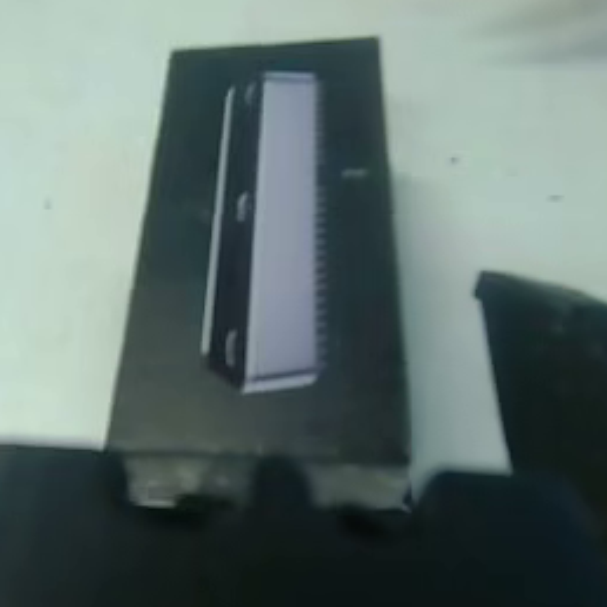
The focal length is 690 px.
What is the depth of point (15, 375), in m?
0.186
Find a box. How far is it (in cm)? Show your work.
Location: (264, 325)
Edges: (135, 274), (396, 274)
Size in pixels = 396 − 135 = 261 px
Real size ≈ 5.3 cm
Depth = focal length × real size / size in pixels = 690 × 5.3 / 261 = 14.0 cm
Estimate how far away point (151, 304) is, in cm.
14.0
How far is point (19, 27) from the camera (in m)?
0.252
